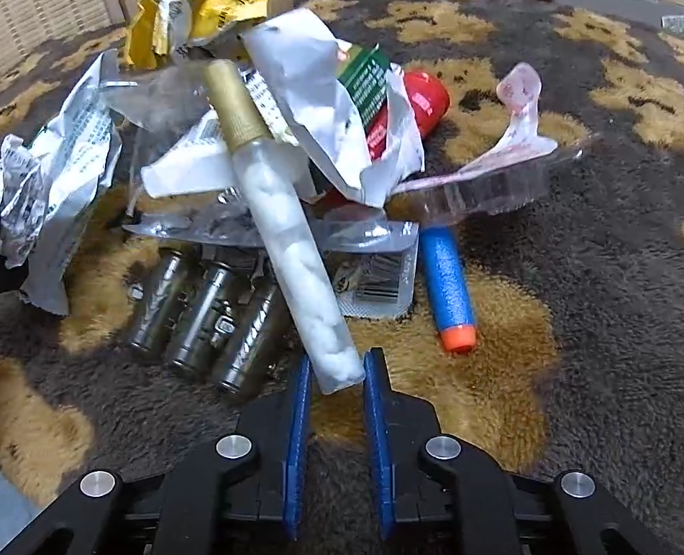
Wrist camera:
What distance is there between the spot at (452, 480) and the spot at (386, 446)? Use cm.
1.6 cm.

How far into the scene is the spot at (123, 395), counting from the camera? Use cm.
14.3 cm.

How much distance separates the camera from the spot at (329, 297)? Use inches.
4.5 in.

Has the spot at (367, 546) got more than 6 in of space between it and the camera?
No.

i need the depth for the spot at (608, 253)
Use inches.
6.2 in.

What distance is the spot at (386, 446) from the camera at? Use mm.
82 mm.

